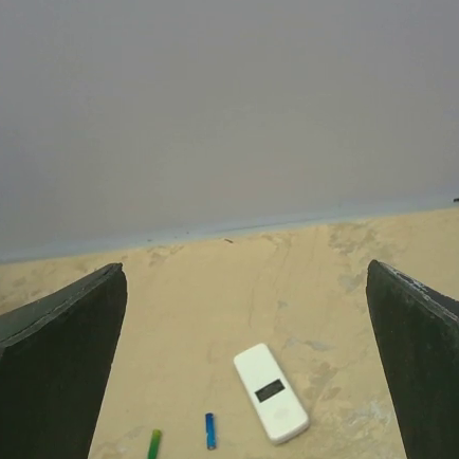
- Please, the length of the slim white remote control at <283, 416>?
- The longest measurement of the slim white remote control at <283, 416> is around 12.9 centimetres.
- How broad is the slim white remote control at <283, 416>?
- The width of the slim white remote control at <283, 416> is 5.3 centimetres.
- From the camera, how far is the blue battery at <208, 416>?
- The range from the camera to the blue battery at <208, 416> is 53.8 centimetres.
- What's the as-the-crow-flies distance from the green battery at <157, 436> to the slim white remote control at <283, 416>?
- The segment joining the green battery at <157, 436> and the slim white remote control at <283, 416> has a length of 16.8 centimetres.
